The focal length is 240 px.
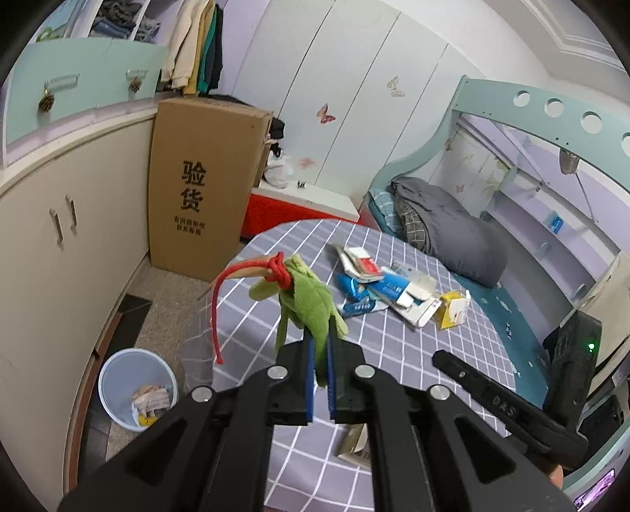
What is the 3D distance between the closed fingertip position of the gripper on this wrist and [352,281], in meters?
0.225

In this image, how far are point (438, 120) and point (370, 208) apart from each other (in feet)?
2.805

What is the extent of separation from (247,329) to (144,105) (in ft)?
3.463

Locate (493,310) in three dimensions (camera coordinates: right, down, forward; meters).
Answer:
(1.059, 0.281, 1.153)

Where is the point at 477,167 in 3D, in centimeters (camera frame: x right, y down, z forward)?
(133.4, -79.7, 156.6)

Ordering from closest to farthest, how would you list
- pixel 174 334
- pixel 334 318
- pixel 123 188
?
pixel 334 318, pixel 123 188, pixel 174 334

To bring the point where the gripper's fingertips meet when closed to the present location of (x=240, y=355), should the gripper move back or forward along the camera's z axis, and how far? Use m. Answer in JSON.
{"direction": "forward", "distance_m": 0.088}

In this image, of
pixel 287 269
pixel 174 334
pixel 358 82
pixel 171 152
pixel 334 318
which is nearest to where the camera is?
pixel 334 318

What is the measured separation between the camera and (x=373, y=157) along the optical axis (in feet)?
5.045

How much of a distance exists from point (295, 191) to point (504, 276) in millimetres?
1761

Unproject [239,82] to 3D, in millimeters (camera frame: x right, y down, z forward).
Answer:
(-469, -1100, 1119)

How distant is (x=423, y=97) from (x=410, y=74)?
0.189m

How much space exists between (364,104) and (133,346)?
1.809 meters

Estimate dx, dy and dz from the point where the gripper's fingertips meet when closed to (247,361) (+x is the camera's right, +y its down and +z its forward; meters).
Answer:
(-0.068, 0.061, 0.085)

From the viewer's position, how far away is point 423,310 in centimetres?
33.8

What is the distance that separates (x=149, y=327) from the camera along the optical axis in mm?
828

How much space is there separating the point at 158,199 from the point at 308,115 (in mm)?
1028

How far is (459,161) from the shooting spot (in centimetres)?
154.6

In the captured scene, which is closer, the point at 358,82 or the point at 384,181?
the point at 358,82

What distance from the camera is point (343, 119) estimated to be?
1356 mm

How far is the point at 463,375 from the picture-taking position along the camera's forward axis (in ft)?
0.446

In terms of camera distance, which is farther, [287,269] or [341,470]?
[341,470]

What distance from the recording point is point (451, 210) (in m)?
1.389

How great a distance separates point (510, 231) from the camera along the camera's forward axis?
151.6 centimetres

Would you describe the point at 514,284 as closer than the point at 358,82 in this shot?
No

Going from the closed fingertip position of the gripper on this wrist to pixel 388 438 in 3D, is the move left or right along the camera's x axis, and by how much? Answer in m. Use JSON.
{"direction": "right", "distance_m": 0.018}

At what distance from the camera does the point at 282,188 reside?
1385 mm
